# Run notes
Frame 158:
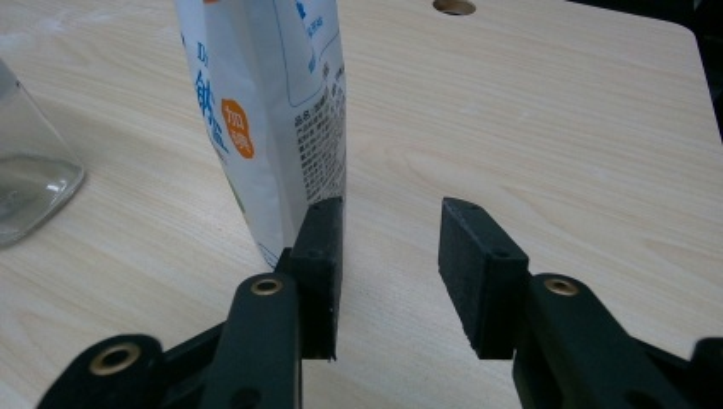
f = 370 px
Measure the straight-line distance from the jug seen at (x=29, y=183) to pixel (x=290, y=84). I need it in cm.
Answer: 22.4 centimeters
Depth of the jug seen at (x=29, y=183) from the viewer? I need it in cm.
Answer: 22.2 centimeters
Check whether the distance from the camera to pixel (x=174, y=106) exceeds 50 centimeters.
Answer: No
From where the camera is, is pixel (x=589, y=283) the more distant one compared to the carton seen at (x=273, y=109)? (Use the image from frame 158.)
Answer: Yes
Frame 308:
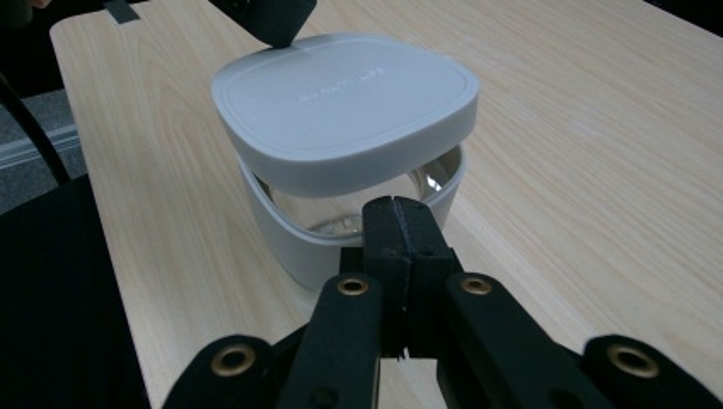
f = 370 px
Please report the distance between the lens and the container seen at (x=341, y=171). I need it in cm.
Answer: 8.4 centimeters
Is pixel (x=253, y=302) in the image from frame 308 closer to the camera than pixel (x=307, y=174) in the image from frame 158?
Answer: No
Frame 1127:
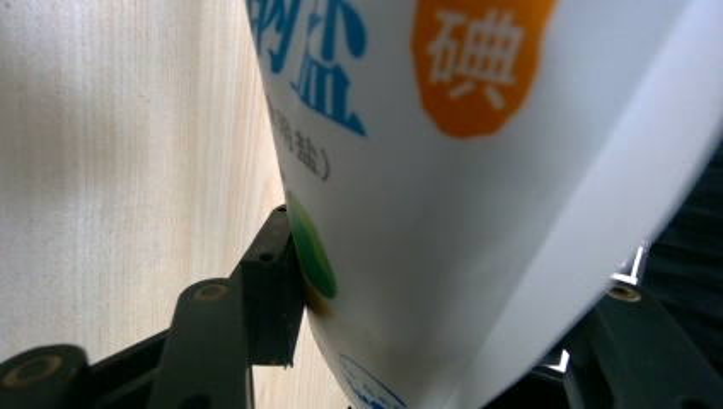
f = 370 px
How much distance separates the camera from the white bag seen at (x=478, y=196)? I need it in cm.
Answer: 4.8 centimeters
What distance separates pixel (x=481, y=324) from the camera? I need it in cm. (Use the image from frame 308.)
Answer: 6.1 centimeters
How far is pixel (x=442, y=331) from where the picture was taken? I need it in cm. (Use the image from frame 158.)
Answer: 18.2 centimeters
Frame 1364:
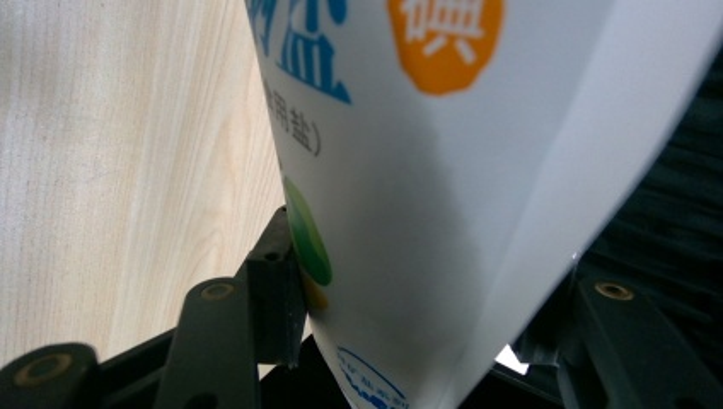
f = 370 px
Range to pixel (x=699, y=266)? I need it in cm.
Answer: 167.6 centimeters
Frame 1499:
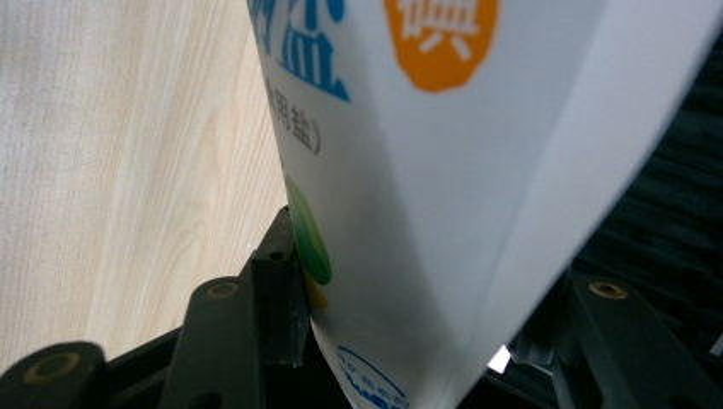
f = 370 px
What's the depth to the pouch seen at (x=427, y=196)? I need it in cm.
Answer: 5.5 centimeters
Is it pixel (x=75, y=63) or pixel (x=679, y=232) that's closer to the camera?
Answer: Pixel (x=75, y=63)
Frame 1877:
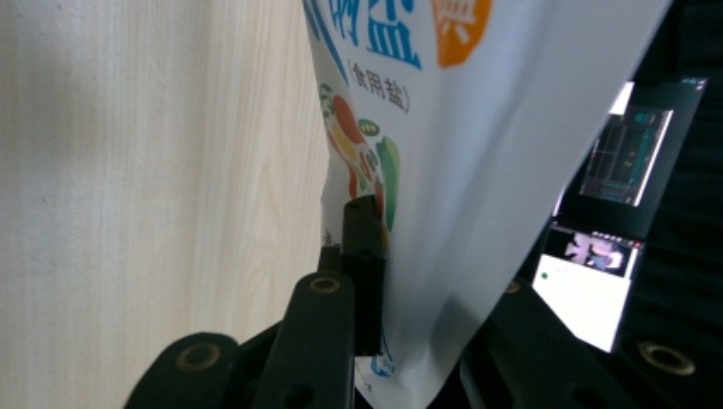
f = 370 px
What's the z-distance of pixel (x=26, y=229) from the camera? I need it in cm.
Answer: 14.3 centimeters
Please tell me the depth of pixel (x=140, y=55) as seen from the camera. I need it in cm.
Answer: 16.4 centimeters
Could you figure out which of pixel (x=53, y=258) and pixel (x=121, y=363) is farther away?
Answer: Pixel (x=121, y=363)
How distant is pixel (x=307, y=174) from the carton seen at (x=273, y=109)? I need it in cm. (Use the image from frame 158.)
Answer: 2.9 centimeters
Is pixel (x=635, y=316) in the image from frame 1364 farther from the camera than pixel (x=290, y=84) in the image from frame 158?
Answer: No
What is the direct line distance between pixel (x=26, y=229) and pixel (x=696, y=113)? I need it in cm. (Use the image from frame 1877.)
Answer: 209.7 centimeters
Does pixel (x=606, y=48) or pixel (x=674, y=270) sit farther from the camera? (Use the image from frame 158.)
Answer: Pixel (x=606, y=48)
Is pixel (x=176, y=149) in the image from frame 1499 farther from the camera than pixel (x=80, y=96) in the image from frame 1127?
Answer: Yes
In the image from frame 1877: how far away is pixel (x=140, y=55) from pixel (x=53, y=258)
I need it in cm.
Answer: 9.5 centimeters
